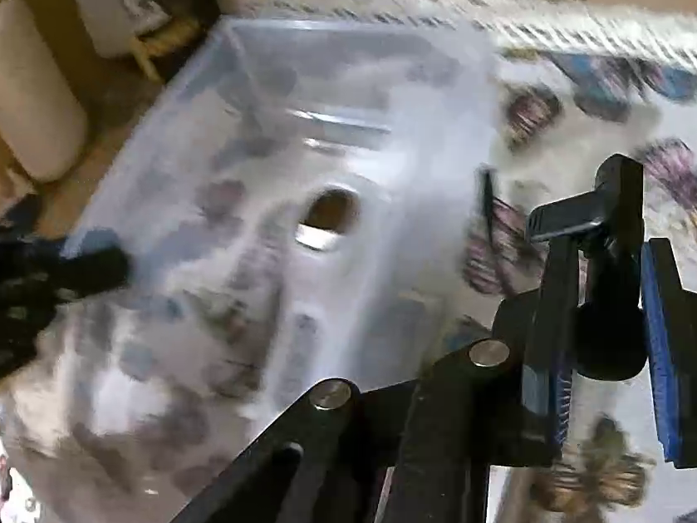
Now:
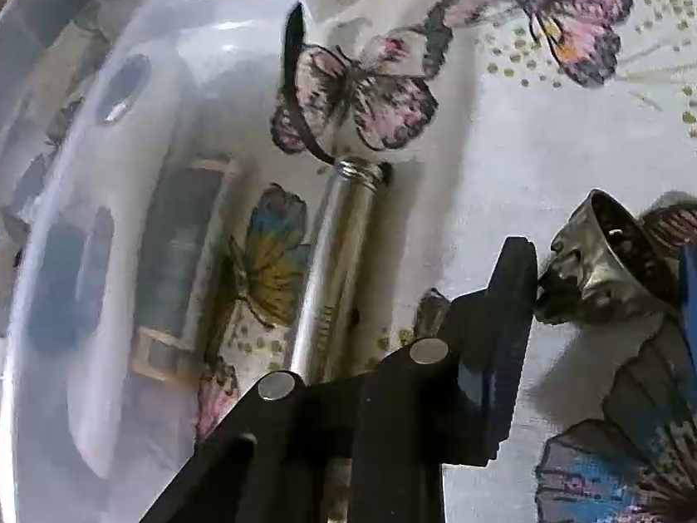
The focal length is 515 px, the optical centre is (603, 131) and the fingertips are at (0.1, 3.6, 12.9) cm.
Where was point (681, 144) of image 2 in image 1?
out of view
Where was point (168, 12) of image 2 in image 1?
[343, 129]
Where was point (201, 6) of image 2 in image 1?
[380, 132]
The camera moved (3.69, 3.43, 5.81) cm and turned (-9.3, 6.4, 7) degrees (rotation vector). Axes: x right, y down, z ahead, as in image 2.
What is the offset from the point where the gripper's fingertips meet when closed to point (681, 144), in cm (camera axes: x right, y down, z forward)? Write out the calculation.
Match in image 1: out of view, so can't triangulate
Estimated depth: about 15.3 cm
Right of the camera = (x - centre x) * depth / focal length = (681 - 603) * 15.3 / 515 = 2.3 cm
Down from the camera = (y - centre y) * depth / focal length = (144 - 131) * 15.3 / 515 = 0.4 cm
Offset = (right, down, depth) - fingertips = (2.3, 0.4, 15.3) - (0.1, 3.6, 12.9) = (2.2, -3.2, 2.4) cm
Between the fingers? no
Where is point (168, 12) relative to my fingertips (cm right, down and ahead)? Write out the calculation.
Match in image 1: (343, 129)
Lens distortion: too large to triangulate
Estimated depth: about 18.4 cm
Right of the camera: about -21.9 cm
Down from the camera: about -6.0 cm
Offset = (right, down, depth) - fingertips = (-21.9, -6.0, 18.4) - (0.1, 3.6, 12.9) = (-22.0, -9.6, 5.5) cm
Between the fingers? no
